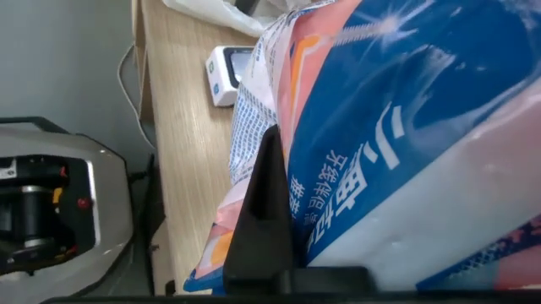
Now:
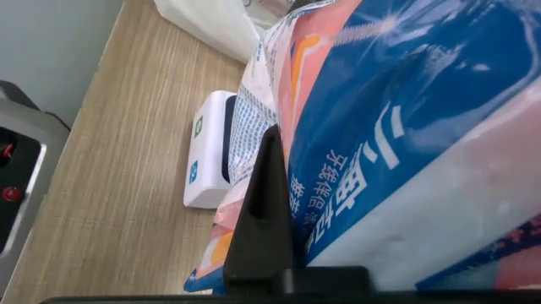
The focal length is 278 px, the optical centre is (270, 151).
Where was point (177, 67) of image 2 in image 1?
[186, 37]
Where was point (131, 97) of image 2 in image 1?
[172, 59]
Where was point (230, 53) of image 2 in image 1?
[212, 21]
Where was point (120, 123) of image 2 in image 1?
[173, 74]
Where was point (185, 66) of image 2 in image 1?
[190, 35]
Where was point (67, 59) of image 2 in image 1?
[54, 41]
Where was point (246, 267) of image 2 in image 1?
on the gripper
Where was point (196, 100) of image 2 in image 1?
[203, 54]
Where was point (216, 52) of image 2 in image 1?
[204, 22]
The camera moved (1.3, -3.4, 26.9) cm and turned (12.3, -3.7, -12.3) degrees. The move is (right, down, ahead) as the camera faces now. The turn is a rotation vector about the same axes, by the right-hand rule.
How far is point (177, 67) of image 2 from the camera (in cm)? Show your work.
In image 1: (186, 37)
Lens distortion: small
Without the rotation = (186, 37) rotated by (-12.3, 3.7, 12.3) degrees = (228, 91)
Disparity in x = 228 - 177 = 51 px
Pixels from centre = 228 - 270 = -42 px
Depth = (focal length * move right - pixels from centre * move ahead) / disparity = (278 * 1.3 - (-42) * 26.9) / 51 = (361.4 - (-1129.8)) / 51 = 1491.2 / 51 = 29.2 cm
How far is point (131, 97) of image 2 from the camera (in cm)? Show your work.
In image 1: (172, 59)
Lens distortion: small
Without the rotation = (172, 59) rotated by (-12.3, 3.7, 12.3) degrees = (210, 107)
Disparity in x = 210 - 131 = 79 px
Pixels from centre = 210 - 270 = -60 px
Depth = (focal length * move right - pixels from centre * move ahead) / disparity = (278 * 1.3 - (-60) * 26.9) / 79 = (361.4 - (-1614)) / 79 = 1975.4 / 79 = 25.0 cm
